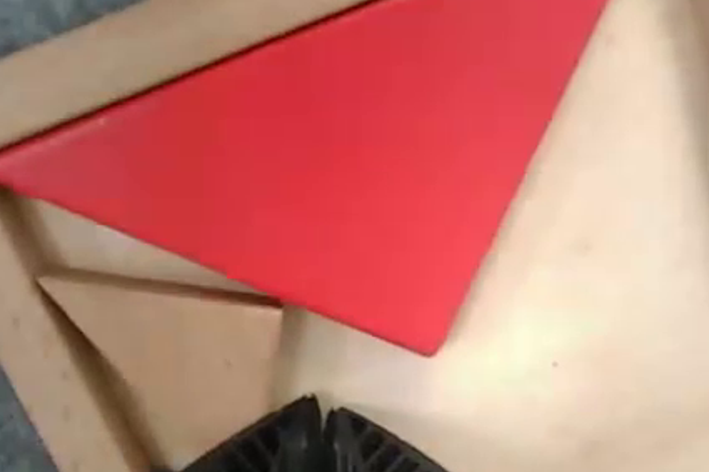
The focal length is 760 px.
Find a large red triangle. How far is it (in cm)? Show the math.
Location: (327, 170)
Edges: (308, 25), (438, 346)
Size in the image = √((438 − 308)² + (346 − 25)²) = 346 px
Real size ≈ 5.1 cm
Distance from the camera = focal length × real size / size in the image = 760 × 5.1 / 346 = 11.2 cm
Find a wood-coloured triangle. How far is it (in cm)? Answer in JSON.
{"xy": [187, 364], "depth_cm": 11.9}
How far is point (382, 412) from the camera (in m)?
0.13
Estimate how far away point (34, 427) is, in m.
0.12
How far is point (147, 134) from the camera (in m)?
0.11
